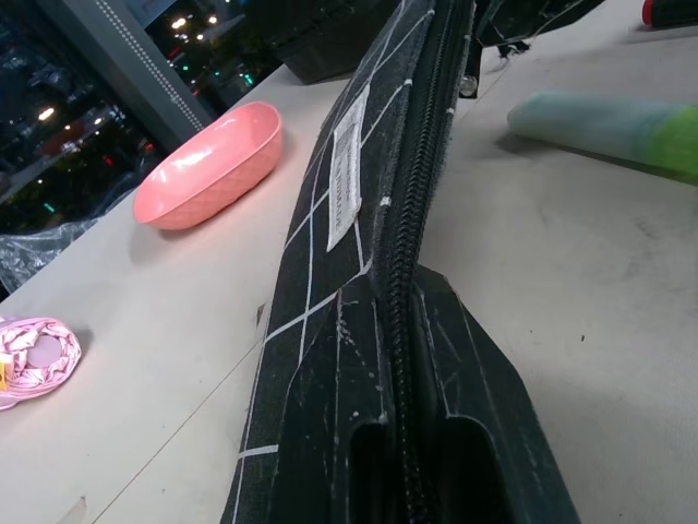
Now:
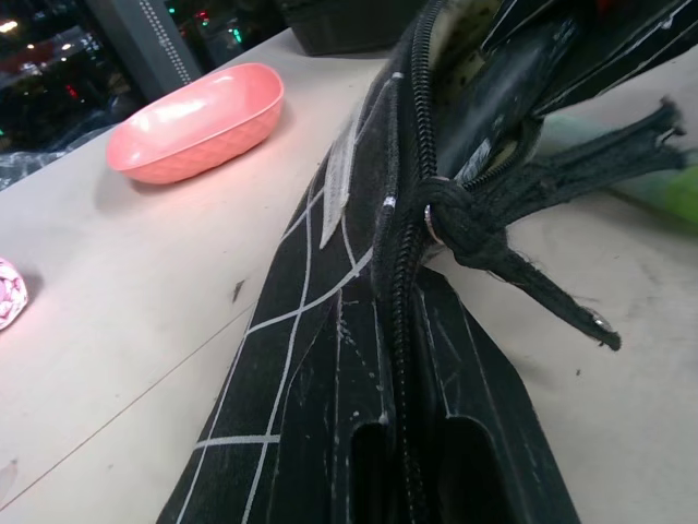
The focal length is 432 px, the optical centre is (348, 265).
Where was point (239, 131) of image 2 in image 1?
[246, 167]
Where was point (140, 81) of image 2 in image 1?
[161, 139]
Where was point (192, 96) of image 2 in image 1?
[203, 143]
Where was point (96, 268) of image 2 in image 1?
[136, 314]
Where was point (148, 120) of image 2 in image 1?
[166, 172]
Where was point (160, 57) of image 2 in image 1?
[174, 113]
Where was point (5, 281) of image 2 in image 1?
[60, 338]
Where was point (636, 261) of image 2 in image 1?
[631, 220]
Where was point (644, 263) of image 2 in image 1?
[638, 221]
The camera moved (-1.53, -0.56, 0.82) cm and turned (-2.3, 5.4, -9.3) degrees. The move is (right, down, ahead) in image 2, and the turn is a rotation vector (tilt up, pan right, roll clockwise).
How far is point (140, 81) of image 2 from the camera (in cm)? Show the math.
Same point in image 1: (161, 139)
Lens distortion: small
Corrected for the turn = (161, 139) rotated by (2.3, -5.4, 9.3) degrees = (134, 80)
Parallax in x = 134 - 140 = -6 px, too small to triangulate
Depth by eye ≈ 79.5 cm
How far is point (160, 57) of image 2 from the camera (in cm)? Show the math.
Same point in image 1: (174, 113)
Lens distortion: small
Corrected for the turn = (174, 113) rotated by (2.3, -5.4, 9.3) degrees = (152, 55)
Parallax in x = 152 - 160 = -8 px, too small to triangulate
Depth by eye ≈ 72.7 cm
